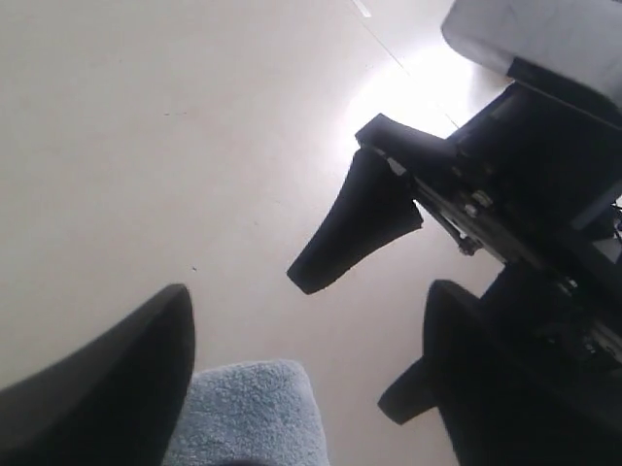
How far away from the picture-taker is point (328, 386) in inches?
13.74

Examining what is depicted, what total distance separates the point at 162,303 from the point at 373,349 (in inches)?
12.61

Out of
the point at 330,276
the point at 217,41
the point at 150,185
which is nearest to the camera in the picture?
the point at 330,276

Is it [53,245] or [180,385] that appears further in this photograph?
[53,245]

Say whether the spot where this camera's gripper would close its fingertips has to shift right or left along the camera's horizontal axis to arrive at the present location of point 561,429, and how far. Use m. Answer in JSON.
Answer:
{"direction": "right", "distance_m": 0.031}

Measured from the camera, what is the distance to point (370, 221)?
0.194 metres

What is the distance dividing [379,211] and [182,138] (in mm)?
255

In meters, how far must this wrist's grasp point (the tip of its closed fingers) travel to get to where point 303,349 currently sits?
0.245

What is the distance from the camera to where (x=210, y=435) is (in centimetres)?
27.3

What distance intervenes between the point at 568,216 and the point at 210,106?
1.183 ft

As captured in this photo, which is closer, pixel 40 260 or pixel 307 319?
pixel 40 260

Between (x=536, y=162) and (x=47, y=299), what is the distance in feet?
0.836

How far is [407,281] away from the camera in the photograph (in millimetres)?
473

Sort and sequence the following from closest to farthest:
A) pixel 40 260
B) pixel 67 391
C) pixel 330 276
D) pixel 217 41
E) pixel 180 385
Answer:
pixel 67 391, pixel 180 385, pixel 330 276, pixel 40 260, pixel 217 41

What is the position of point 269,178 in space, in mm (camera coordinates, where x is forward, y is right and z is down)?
(437, -36, -31)

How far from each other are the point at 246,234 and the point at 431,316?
28.0 cm

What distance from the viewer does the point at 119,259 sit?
0.306 meters

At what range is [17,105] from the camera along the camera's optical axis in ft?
1.069

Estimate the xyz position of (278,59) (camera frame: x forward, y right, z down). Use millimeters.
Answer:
(561, -36, -178)

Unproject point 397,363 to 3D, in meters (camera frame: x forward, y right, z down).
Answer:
(0.403, 0.073, 0.128)

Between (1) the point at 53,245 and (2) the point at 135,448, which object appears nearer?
(2) the point at 135,448

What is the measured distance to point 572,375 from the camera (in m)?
0.075

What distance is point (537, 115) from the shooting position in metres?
0.145

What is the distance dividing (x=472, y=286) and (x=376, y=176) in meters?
0.394

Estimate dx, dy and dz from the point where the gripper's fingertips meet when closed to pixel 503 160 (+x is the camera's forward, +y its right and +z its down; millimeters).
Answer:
(30, 59, -48)

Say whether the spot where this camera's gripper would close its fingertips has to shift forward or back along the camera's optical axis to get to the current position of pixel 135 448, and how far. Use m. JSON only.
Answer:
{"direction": "back", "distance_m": 0.038}

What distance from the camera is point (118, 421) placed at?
73 millimetres
